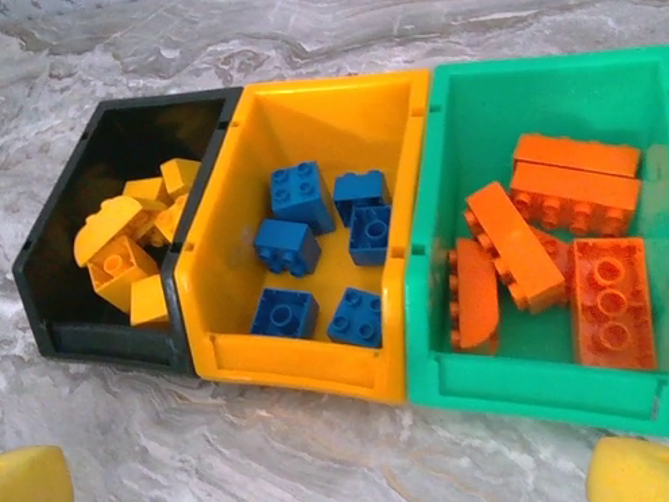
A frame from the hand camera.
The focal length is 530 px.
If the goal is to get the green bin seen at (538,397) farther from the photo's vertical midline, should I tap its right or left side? Left
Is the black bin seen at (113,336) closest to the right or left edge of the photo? Left
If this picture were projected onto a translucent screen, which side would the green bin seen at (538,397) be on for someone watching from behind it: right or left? Left
